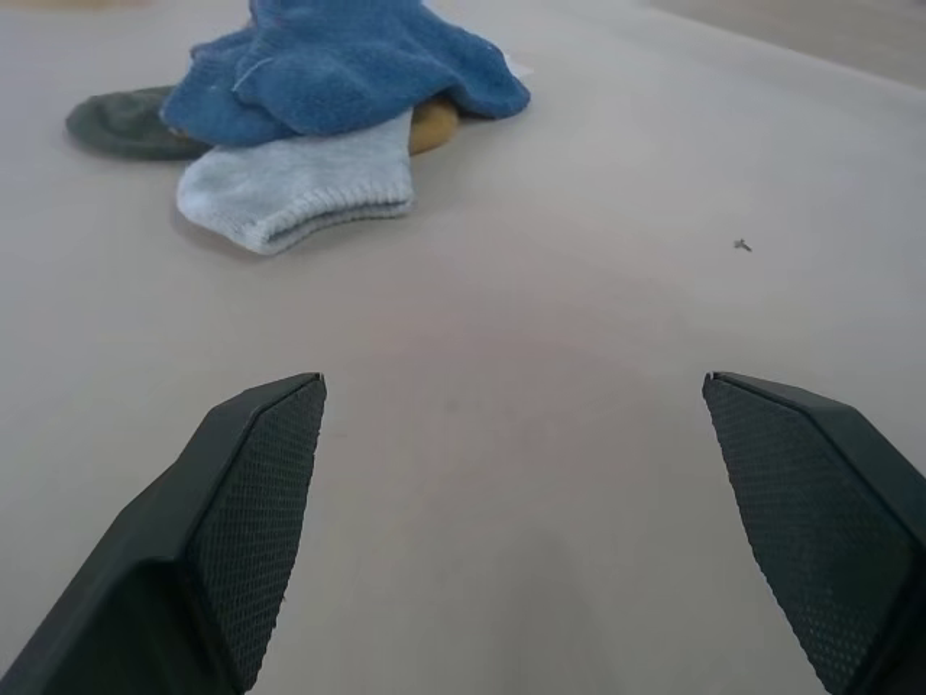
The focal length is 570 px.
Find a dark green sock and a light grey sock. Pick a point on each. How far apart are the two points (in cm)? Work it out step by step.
Dark green sock: at (125, 125), depth ≈ 26.4 cm
Light grey sock: at (297, 196), depth ≈ 22.2 cm
Offset across the image ≈ 10.5 cm
Depth offset = 26.4 − 22.2 = 4.2 cm
Straight-line distance = √(offset across the image² + depth offset²) = √(10.5² + 4.2²) = 11.3 cm
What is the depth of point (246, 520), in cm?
6.8
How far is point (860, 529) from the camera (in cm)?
6.3
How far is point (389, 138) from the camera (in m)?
0.257
